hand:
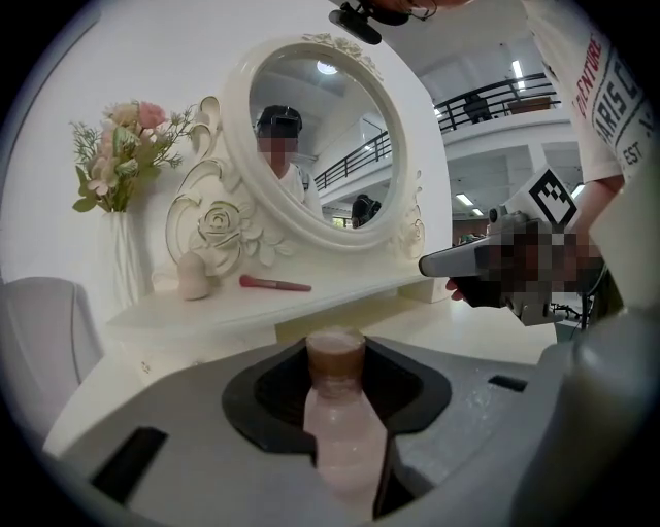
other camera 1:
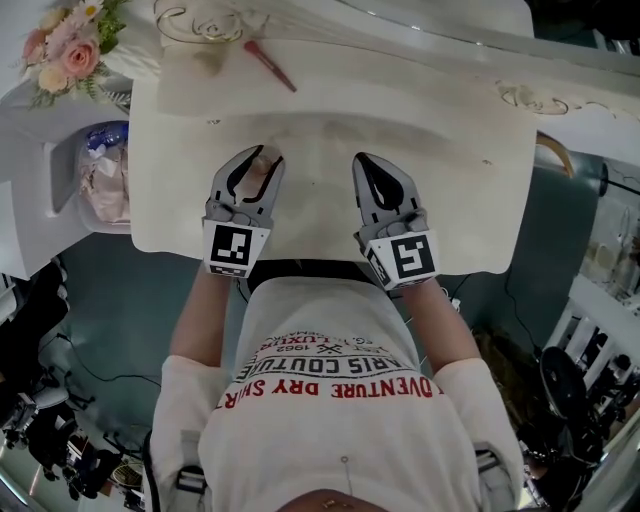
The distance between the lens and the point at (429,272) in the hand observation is 6.4 inches.
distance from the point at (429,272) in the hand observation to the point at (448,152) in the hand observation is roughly 125.6 inches
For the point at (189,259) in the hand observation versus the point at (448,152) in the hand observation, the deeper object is the point at (448,152) in the hand observation.
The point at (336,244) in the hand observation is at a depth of 12.0 inches.
